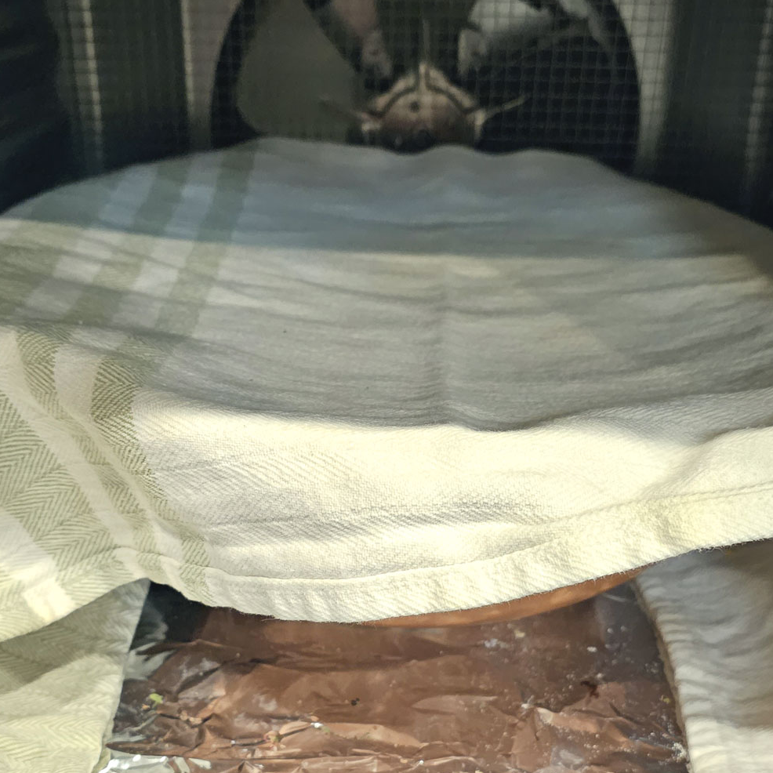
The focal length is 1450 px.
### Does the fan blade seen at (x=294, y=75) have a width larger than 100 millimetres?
No

